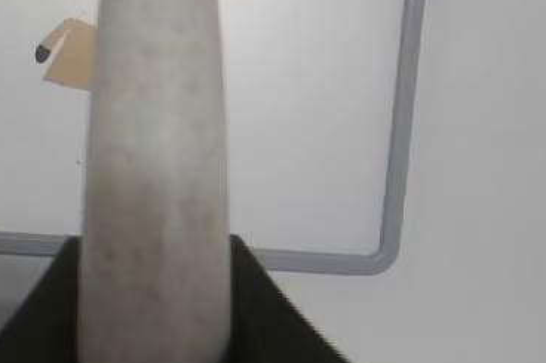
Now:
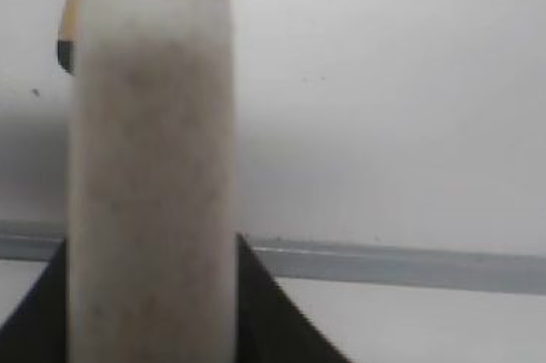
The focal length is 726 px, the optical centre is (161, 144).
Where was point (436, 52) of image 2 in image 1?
[285, 146]
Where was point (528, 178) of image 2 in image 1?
[331, 211]
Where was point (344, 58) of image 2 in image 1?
[240, 148]
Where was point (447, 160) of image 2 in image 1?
[292, 202]
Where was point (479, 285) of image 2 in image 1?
[310, 268]
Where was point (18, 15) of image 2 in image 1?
[72, 122]
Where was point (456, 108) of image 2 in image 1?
[295, 175]
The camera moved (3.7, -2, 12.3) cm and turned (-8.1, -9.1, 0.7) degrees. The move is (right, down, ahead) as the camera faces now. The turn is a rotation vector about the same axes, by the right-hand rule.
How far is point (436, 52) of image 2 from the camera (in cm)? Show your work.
Match in image 1: (285, 146)
Lens distortion: small
Corrected for the turn = (285, 146) rotated by (8.1, 9.1, -0.7) degrees = (410, 38)
Parallax in x = 410 - 436 = -26 px
Pixels from centre = 410 - 161 = 249 px
Depth = (focal length * move right - pixels from centre * move ahead) / parallax = (726 * 3.7 - 249 * 12.3) / (-26) = (2686.2 - 3062.7) / (-26) = -376.5 / (-26) = 14.5 cm
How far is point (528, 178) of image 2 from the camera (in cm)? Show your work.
Match in image 1: (331, 211)
Lens distortion: small
Corrected for the turn = (331, 211) rotated by (8.1, 9.1, -0.7) degrees = (458, 106)
Parallax in y = 106 - 178 = -72 px
Pixels from centre = 106 - 144 = -38 px
Depth = (focal length * move down - pixels from centre * move ahead) / parallax = (726 * (-2) - (-38) * 12.3) / (-72) = (-1452 - (-467.4)) / (-72) = -984.6 / (-72) = 13.7 cm
